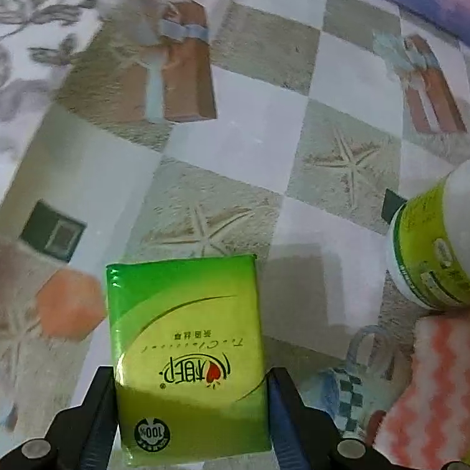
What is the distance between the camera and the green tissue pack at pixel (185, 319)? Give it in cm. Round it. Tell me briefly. From the lens, the green tissue pack at pixel (185, 319) is about 11 centimetres away.
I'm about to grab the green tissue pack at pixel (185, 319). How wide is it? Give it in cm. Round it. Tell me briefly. Width-wise, the green tissue pack at pixel (185, 319) comes in at 4 centimetres.
